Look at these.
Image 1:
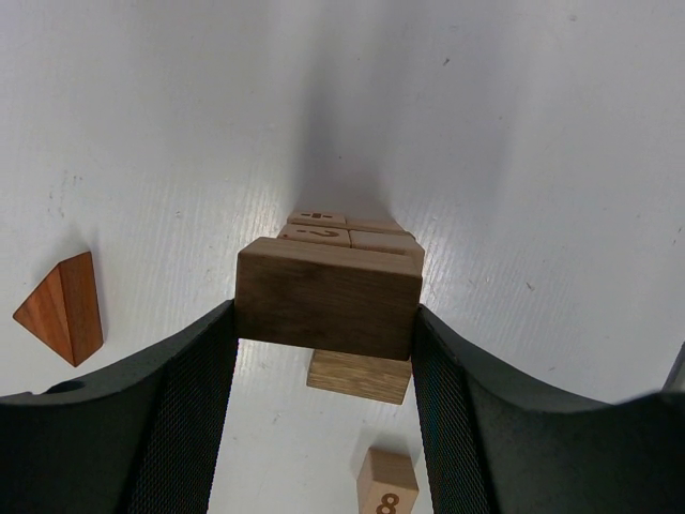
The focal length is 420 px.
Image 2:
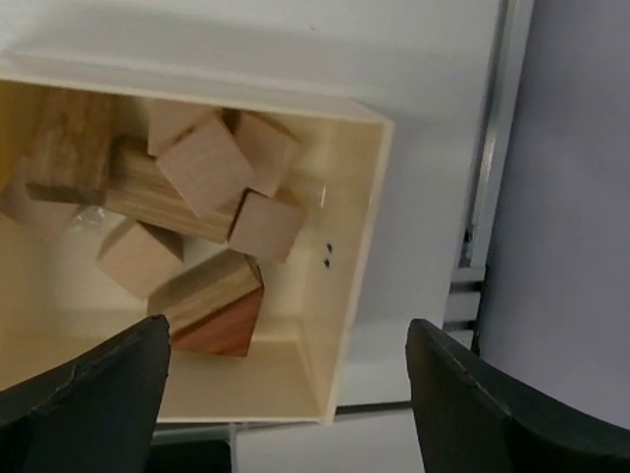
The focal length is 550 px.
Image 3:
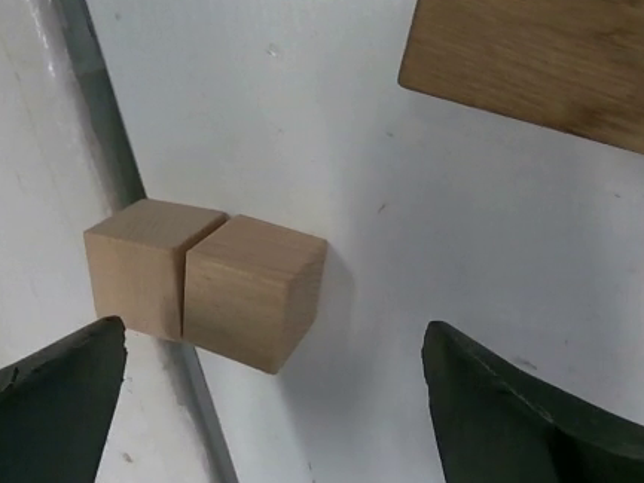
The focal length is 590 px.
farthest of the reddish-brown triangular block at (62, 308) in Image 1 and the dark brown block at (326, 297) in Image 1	reddish-brown triangular block
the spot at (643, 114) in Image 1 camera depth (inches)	8.9
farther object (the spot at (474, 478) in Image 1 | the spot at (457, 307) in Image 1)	spot at (457, 307) in Image 1
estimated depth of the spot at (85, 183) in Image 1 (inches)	9.1
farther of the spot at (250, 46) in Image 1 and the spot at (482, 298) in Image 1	spot at (482, 298) in Image 1
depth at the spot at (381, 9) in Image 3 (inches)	5.5
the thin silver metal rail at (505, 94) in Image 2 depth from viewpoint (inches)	12.3
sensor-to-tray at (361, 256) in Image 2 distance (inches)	9.4
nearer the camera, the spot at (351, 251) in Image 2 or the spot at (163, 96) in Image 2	spot at (163, 96) in Image 2
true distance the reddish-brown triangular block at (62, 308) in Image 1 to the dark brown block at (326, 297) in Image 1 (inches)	6.5
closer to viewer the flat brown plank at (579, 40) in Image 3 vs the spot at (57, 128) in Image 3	flat brown plank at (579, 40) in Image 3
